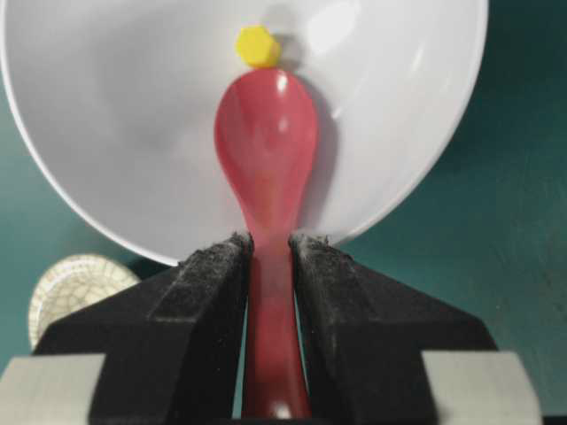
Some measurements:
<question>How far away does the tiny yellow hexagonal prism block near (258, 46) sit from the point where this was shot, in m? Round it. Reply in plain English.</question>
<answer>The tiny yellow hexagonal prism block near (258, 46) sits about 0.20 metres away.</answer>
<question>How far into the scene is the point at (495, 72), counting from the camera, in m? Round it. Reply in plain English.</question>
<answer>Depth: 0.20 metres.</answer>
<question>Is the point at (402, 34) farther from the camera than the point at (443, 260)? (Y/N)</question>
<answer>N</answer>
